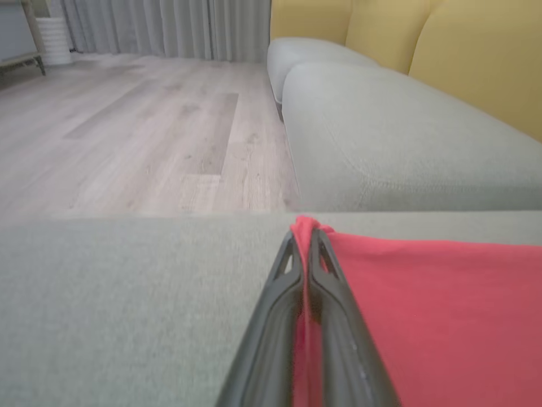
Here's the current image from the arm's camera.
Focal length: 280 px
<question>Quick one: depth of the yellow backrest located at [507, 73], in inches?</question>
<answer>29 in</answer>
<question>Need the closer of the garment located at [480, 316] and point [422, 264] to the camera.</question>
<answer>the garment located at [480, 316]</answer>
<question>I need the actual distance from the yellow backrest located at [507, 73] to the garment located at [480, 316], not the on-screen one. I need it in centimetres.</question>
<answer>93 cm</answer>
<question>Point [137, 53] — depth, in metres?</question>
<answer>3.12 m</answer>
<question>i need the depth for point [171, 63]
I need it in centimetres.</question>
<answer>288 cm</answer>
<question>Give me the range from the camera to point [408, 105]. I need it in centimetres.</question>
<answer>66 cm</answer>
